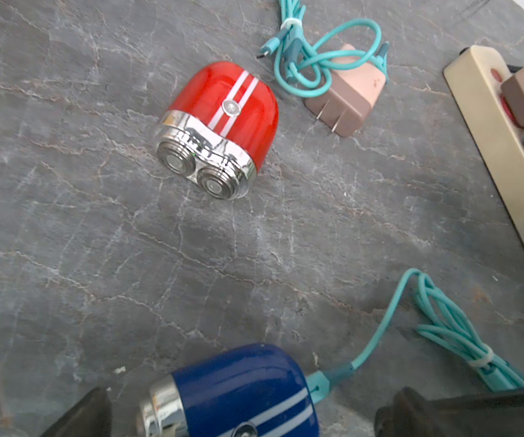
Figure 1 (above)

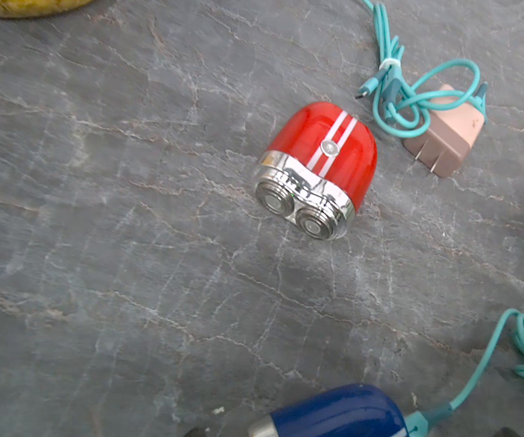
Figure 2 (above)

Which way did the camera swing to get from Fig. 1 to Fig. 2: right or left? left
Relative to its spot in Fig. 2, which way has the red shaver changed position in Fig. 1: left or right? left
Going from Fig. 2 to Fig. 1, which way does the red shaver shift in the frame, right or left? left
